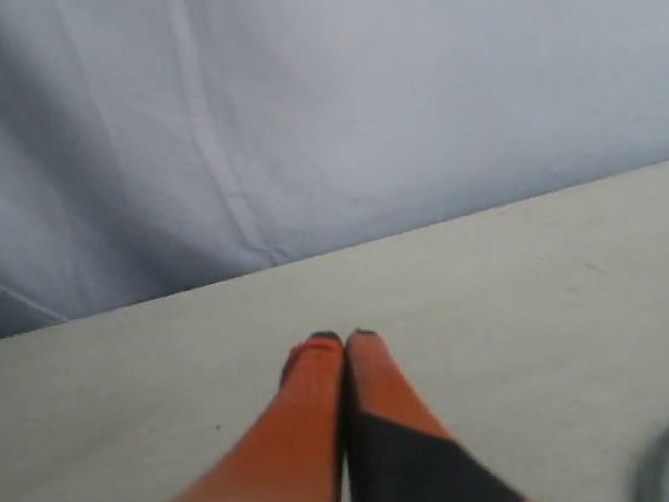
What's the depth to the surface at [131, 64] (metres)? 0.635 metres.
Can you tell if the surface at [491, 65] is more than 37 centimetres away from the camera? Yes.
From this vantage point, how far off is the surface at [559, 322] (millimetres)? 625 millimetres.
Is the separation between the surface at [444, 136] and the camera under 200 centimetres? Yes.
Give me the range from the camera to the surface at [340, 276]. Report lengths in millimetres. 727 millimetres.
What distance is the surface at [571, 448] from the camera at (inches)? 19.2 inches.
